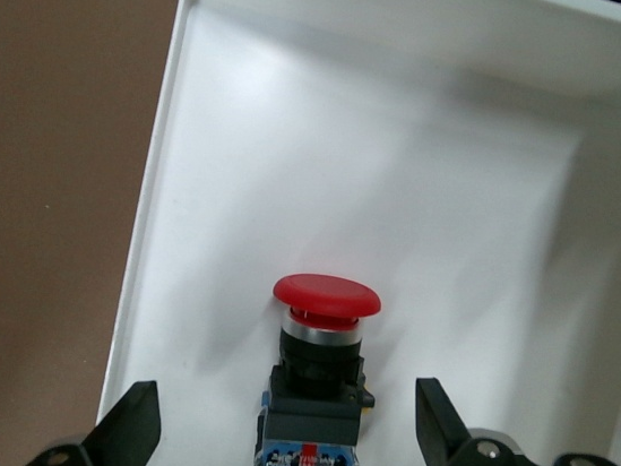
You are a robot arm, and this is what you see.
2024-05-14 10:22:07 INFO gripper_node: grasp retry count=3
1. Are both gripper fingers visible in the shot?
Yes, both gripper fingers are visible along the bottom edge.
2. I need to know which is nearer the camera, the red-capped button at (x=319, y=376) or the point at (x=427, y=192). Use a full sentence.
Of the red-capped button at (x=319, y=376) and the point at (x=427, y=192), nearest the camera position is the red-capped button.
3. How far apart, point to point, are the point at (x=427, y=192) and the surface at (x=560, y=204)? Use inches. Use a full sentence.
Between the point at (x=427, y=192) and the surface at (x=560, y=204), the distance is 2.3 inches.
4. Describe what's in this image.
A red mushroom-head push button with a black body sits in a white tray on a brown surface, with two black gripper fingers at the bottom edge of the view.
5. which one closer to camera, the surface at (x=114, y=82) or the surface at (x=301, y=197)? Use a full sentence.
The nearer to the camera, of the surface at (x=114, y=82) and the surface at (x=301, y=197), is the surface at (x=301, y=197).
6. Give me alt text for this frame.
Wrist camera view of a red mushroom-head push button in a white tray between gripper fingers.
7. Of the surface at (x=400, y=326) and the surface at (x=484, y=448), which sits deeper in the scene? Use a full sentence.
Of the surface at (x=400, y=326) and the surface at (x=484, y=448), the one farther from the camera is the surface at (x=400, y=326).
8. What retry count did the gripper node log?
The gripper node logged a grasp retry count of 3.
